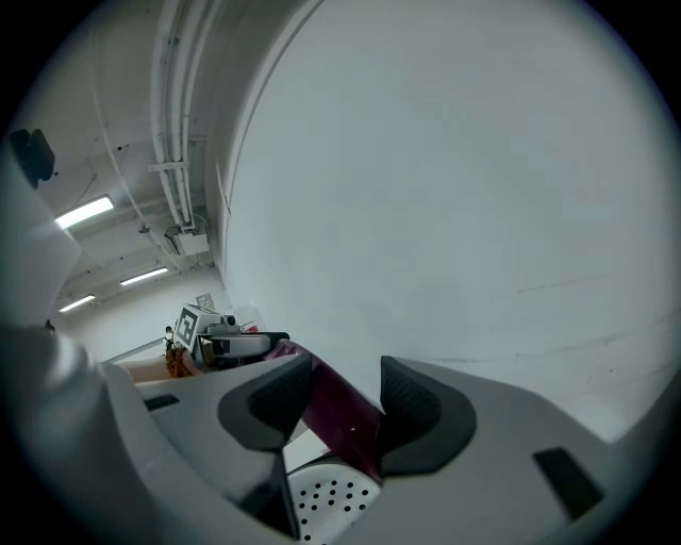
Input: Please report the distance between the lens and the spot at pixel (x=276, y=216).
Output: 56.7 cm
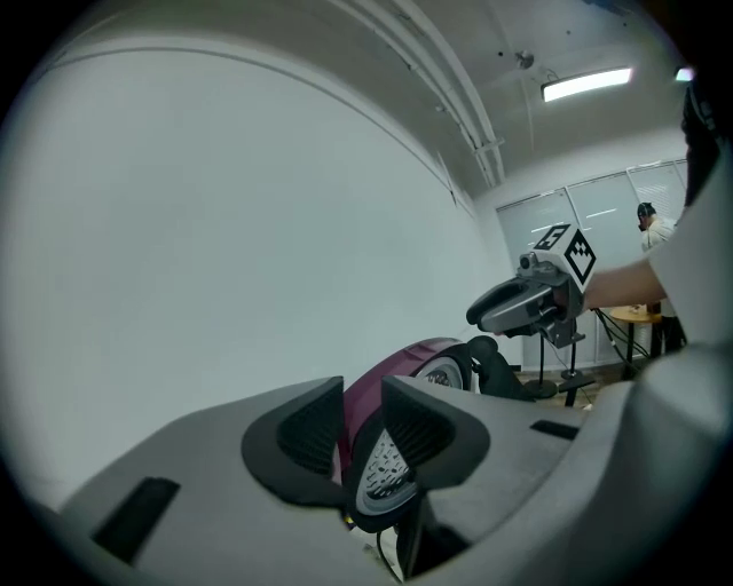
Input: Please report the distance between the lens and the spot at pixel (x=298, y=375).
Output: 28.0 cm
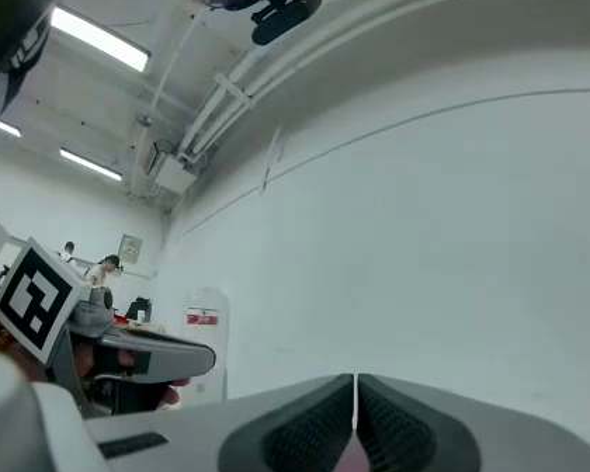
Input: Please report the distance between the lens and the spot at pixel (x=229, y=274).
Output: 162.2 cm
